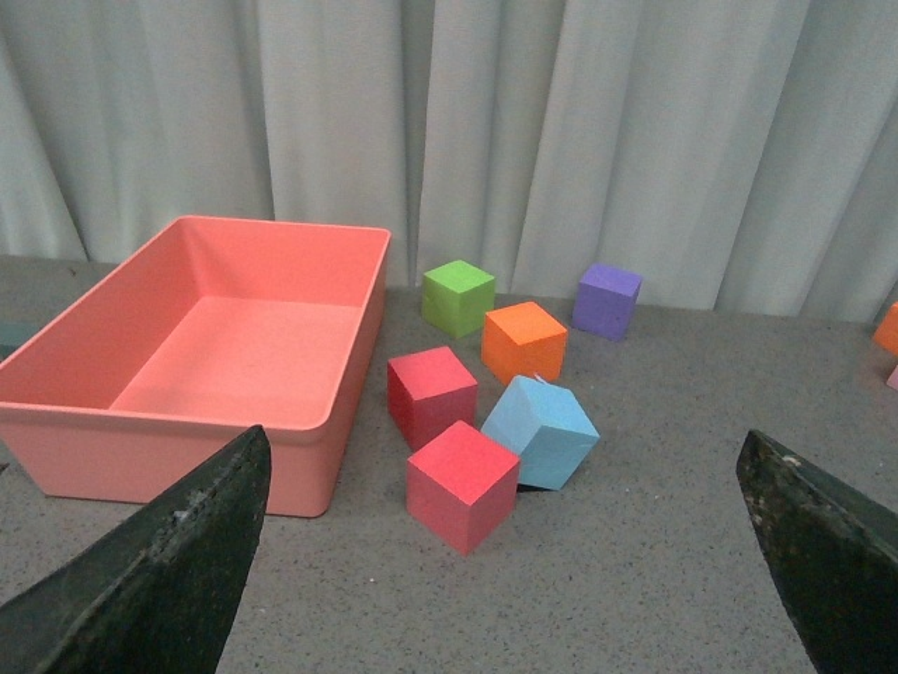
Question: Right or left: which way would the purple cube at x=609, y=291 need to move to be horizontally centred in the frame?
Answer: left

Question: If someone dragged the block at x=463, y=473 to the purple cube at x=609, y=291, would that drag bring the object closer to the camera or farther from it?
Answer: farther

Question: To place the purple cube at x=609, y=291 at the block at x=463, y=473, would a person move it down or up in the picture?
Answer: down

